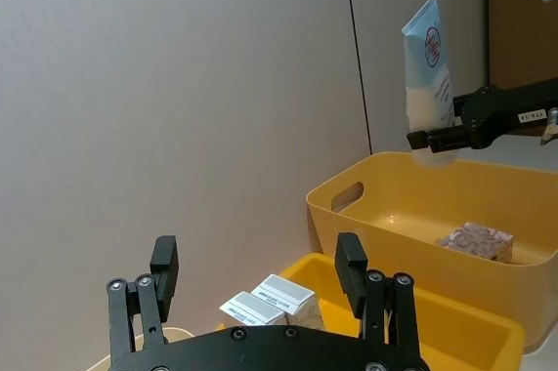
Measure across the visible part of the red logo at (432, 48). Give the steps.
Real span ≈ 3.7 cm
Edges: (432, 26), (432, 66)
Span in the image = 66 - 26 = 40 px
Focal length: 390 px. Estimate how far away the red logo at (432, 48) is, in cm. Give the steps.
Distance = focal length * real span / span in the image = 390 * 3.7 / 40 = 36.1 cm
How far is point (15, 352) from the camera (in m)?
0.350
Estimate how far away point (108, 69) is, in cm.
36.6
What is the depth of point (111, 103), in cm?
37.2
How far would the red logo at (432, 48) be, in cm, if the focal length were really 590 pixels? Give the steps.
Distance = focal length * real span / span in the image = 590 * 3.7 / 40 = 54.6 cm
